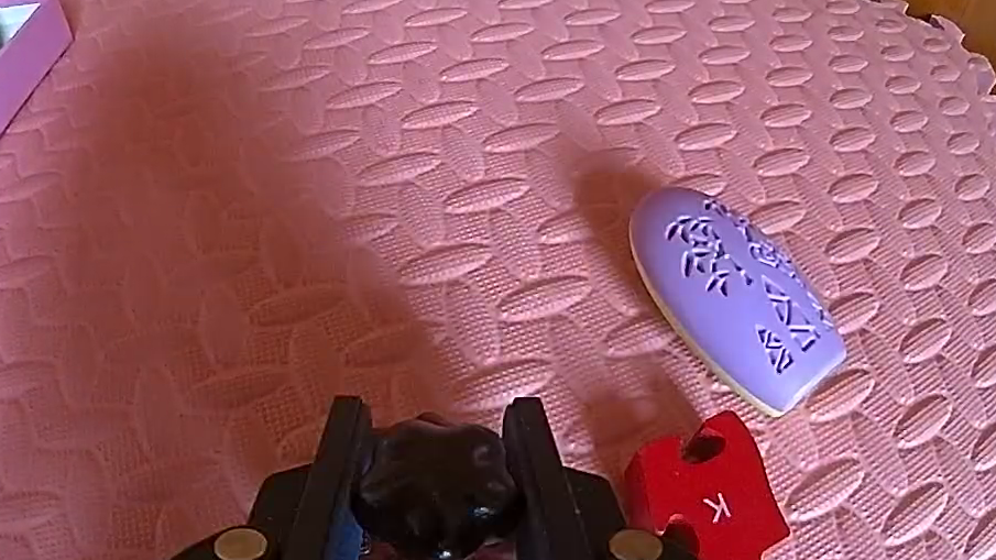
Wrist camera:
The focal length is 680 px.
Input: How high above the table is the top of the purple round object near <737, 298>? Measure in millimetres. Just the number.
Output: 29
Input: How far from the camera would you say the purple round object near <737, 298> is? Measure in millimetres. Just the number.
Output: 162
